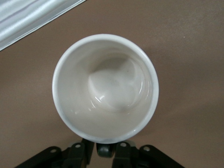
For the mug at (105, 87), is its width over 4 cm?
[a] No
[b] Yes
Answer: b
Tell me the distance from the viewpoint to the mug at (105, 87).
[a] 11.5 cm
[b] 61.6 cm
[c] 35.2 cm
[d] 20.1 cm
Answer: d
